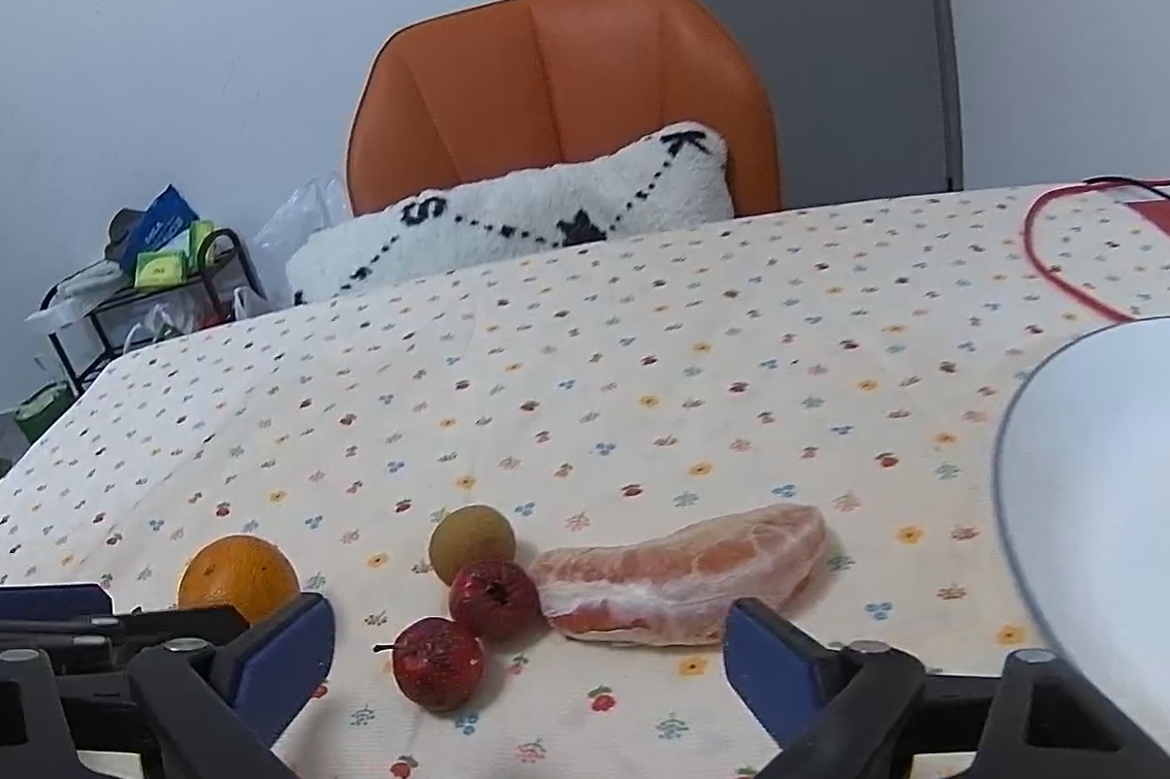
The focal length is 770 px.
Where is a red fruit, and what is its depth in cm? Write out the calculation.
Pixel: (439, 663)
Edges: (400, 635), (475, 693)
Apparent size = sqrt((475 - 400)^2 + (693 - 635)^2) = 95 px
Actual size: about 2.6 cm
Depth = focal length * actual size / apparent size = 770 * 2.6 / 95 = 21.1 cm
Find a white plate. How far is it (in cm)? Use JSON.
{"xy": [1126, 567], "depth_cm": 16.8}
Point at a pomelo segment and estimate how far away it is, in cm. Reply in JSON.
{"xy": [687, 581], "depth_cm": 19.8}
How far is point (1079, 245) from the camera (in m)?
0.334
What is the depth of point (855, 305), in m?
0.335
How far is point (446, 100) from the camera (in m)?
0.828
